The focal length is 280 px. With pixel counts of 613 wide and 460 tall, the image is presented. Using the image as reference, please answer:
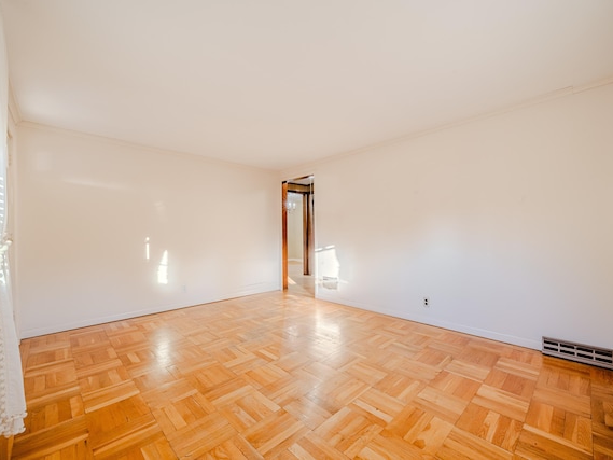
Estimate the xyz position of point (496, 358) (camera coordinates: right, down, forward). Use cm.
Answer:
(170, 115, 246)

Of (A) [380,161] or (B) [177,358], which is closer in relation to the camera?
(B) [177,358]

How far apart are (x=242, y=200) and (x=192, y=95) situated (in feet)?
8.35

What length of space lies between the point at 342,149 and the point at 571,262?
2888 mm

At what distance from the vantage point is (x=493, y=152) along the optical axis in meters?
2.82

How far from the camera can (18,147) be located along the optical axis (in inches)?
122

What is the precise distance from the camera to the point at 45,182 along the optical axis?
3.24 meters

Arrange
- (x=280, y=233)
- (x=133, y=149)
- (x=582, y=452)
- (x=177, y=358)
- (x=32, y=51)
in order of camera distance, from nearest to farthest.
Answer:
(x=582, y=452) → (x=32, y=51) → (x=177, y=358) → (x=133, y=149) → (x=280, y=233)

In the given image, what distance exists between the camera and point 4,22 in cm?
166

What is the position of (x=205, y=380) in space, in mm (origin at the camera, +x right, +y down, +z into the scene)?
(-774, 1161, 2185)

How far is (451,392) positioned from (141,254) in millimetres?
3872

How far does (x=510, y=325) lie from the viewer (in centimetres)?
274

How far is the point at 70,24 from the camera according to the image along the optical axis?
1.68 m

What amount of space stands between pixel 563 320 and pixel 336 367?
2.08 m

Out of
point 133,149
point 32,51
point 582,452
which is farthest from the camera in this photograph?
point 133,149

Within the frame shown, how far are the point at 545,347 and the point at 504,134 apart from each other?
80.9 inches

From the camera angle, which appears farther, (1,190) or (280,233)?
(280,233)

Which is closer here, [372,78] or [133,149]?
[372,78]

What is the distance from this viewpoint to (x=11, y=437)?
5.34ft

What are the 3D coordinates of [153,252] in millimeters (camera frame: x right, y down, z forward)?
(-2122, 315, 3978)

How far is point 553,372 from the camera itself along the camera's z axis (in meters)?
2.20

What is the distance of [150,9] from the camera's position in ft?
5.10

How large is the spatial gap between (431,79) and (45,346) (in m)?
4.39
